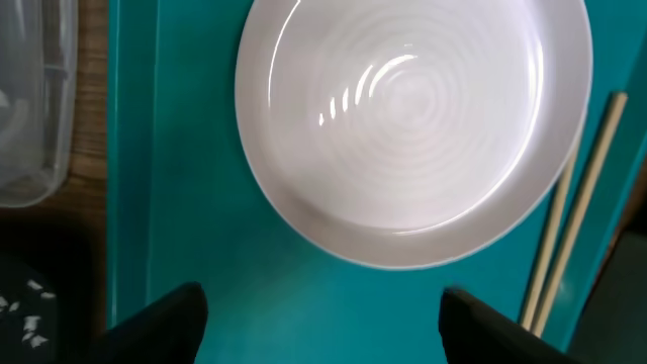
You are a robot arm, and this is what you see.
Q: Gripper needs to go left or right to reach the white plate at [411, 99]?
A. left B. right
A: B.
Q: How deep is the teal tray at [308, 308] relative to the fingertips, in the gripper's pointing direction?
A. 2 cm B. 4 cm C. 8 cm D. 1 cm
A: C.
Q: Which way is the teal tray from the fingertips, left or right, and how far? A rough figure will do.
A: Left: 1 cm
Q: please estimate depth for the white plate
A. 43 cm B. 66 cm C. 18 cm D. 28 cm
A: C.
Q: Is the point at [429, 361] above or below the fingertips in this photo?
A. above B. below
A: B.
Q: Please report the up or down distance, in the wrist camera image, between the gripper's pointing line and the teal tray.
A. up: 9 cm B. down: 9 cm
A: B.
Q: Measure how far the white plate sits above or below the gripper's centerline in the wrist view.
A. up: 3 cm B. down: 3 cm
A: A.
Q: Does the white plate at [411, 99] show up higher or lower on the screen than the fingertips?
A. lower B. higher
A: B.
